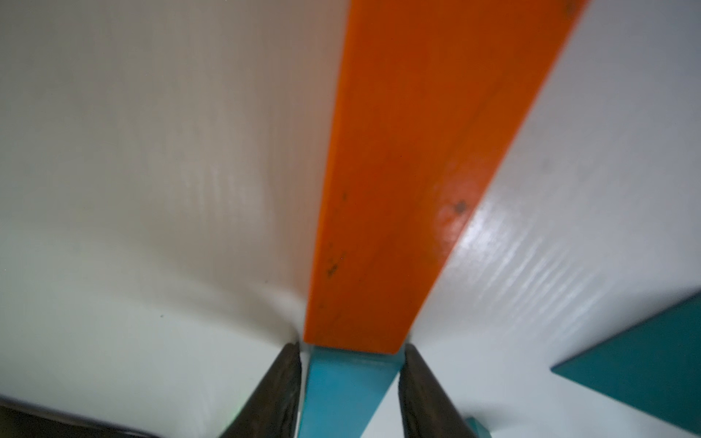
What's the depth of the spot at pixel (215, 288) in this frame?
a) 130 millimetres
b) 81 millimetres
b) 81 millimetres
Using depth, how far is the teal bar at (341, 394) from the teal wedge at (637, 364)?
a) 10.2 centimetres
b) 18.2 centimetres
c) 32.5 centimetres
a) 10.2 centimetres
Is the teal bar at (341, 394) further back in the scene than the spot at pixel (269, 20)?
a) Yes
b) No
a) Yes
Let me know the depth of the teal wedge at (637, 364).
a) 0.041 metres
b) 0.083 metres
b) 0.083 metres
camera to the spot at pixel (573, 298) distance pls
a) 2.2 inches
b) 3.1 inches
b) 3.1 inches
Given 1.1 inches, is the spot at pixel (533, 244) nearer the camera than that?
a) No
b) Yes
a) No
